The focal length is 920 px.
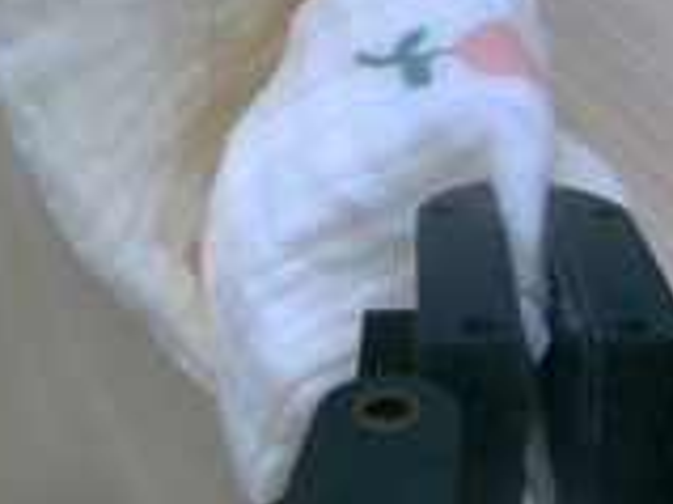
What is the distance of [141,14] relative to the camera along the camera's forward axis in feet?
0.523

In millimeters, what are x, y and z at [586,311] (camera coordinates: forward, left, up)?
(79, -22, -5)

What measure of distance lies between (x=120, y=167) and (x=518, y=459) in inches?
3.84

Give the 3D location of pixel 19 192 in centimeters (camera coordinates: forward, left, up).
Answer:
(25.9, 8.5, 1.6)

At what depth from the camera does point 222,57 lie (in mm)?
167

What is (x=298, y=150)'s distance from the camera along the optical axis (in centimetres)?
12.7

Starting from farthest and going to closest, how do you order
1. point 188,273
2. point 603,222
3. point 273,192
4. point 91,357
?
point 91,357 → point 188,273 → point 273,192 → point 603,222

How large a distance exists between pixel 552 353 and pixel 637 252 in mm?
13

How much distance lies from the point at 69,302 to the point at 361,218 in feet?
0.424

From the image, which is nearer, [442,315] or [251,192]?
[442,315]

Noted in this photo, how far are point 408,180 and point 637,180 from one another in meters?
0.099

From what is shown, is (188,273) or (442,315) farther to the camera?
(188,273)

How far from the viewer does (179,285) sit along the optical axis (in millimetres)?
149

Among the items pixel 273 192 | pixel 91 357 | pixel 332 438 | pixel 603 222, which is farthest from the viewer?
pixel 91 357

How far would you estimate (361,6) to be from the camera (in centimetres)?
14.3

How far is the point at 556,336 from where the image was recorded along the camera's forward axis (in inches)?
3.44

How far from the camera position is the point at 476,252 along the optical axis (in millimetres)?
89

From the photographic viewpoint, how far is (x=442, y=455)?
64 millimetres

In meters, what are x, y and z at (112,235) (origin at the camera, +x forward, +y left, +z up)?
(0.151, 0.035, 0.003)

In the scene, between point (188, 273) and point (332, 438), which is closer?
point (332, 438)

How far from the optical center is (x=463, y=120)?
0.376ft

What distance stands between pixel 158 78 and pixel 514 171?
0.077 metres
